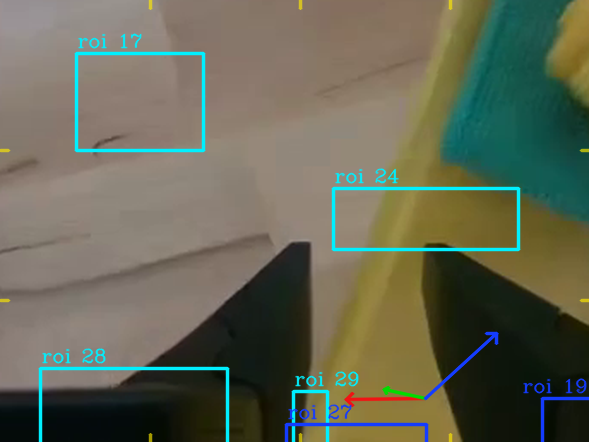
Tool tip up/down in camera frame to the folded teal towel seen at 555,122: up
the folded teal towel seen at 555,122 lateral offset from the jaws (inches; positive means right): 1.7
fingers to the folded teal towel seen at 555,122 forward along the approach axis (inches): 1.2
